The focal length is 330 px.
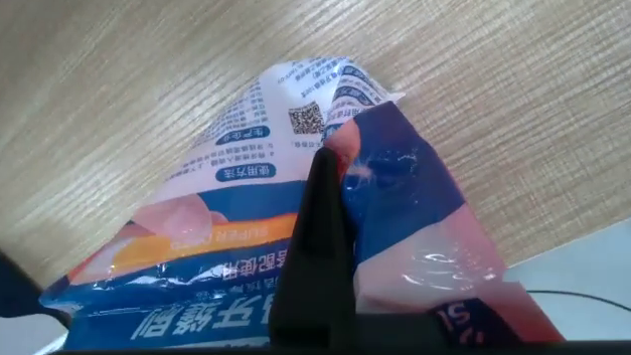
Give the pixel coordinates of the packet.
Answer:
(247,187)

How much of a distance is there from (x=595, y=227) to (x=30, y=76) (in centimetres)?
31.8

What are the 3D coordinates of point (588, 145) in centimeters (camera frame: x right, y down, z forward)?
(11.5, -1.4, 13.6)

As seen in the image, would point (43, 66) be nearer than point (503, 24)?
No

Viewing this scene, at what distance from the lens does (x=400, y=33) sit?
0.143 m

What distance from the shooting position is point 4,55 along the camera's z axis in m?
0.200

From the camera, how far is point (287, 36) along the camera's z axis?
0.155 meters

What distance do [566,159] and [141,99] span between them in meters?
0.215

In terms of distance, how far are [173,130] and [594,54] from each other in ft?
0.656

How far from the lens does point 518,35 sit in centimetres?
13.2

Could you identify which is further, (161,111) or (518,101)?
(161,111)

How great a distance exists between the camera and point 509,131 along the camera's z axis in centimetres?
14.2

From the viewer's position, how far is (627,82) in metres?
0.128

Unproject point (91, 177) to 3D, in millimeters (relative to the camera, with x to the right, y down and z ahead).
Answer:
(-144, 0, 209)

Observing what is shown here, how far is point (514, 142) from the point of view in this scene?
0.143 meters

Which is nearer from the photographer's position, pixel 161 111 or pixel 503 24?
pixel 503 24

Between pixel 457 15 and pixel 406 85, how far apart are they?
3.4 centimetres

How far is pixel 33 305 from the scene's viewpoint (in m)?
0.249
